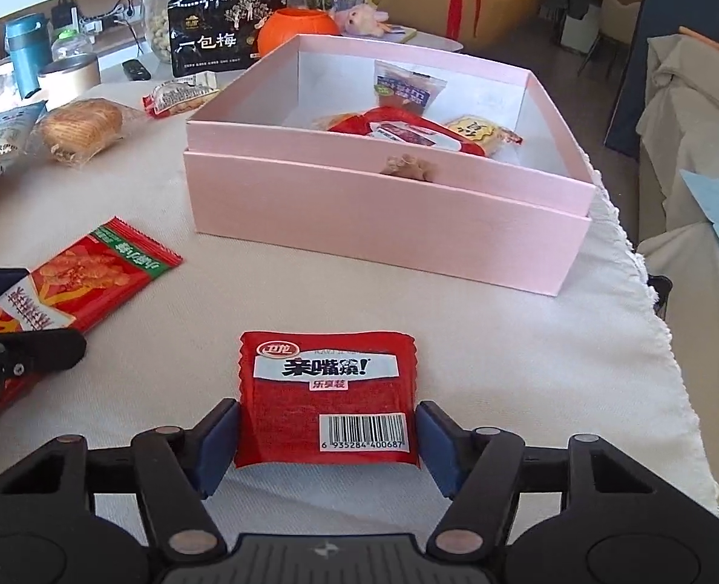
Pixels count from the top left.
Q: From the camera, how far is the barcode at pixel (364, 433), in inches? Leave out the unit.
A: 5
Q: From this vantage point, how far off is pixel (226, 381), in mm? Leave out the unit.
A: 171
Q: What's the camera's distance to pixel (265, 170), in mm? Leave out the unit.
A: 201
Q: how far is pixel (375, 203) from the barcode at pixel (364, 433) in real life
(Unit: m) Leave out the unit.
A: 0.11
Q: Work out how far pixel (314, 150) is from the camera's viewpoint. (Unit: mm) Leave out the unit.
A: 192
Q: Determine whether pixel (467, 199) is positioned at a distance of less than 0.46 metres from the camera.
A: yes
